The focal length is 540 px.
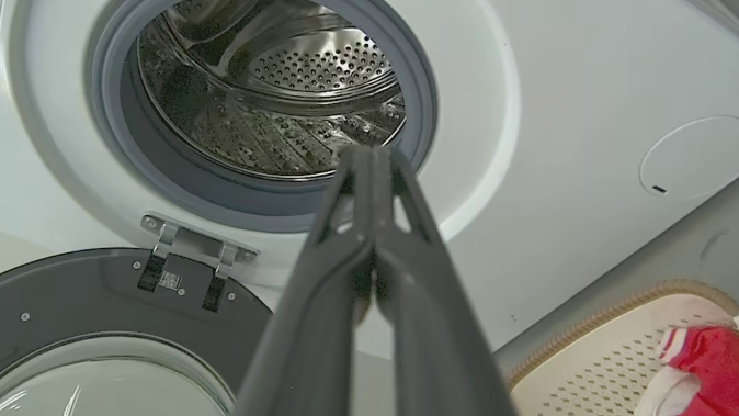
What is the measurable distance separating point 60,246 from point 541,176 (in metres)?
0.557

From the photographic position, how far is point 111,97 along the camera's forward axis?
20.49 inches

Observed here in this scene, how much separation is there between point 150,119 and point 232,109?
299mm

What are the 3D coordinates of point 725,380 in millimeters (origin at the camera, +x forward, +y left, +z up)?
(445, -280, -135)

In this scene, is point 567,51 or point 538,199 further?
point 538,199

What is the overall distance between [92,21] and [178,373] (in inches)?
14.25

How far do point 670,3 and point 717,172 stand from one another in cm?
21.9

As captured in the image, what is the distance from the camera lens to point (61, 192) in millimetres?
591

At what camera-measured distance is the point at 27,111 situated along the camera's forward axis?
1.712 feet

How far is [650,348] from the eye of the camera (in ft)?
1.752

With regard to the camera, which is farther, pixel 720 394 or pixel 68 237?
pixel 68 237

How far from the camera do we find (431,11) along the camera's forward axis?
44.4 cm

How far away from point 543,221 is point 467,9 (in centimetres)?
26.7

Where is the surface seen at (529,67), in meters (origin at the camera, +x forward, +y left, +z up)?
(0.460, -0.138, 0.123)

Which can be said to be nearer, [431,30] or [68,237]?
[431,30]

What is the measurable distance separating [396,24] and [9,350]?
482mm

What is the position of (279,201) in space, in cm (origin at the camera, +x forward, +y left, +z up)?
(66.7, 11.2, 1.0)

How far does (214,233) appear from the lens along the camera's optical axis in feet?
2.166

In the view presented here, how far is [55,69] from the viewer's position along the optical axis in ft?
1.616

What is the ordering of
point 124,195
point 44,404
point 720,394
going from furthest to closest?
point 124,195, point 44,404, point 720,394

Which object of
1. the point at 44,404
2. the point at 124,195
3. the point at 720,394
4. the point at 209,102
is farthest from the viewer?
the point at 209,102

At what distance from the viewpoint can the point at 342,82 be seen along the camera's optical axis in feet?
2.994

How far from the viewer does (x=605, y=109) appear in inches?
19.43
